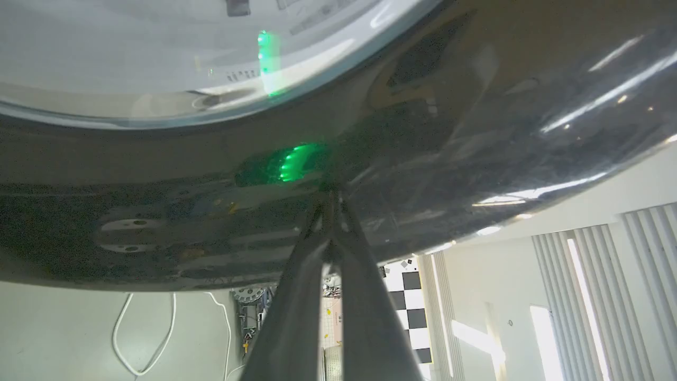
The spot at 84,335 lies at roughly 55.1 centimetres from the camera.
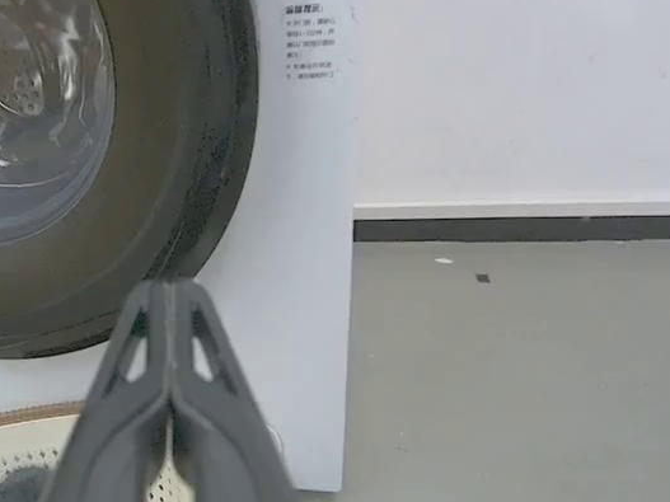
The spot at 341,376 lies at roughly 55.5 centimetres from the camera.
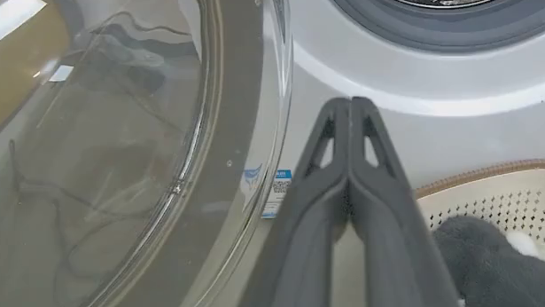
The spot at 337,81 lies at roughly 50.3 centimetres from the camera.
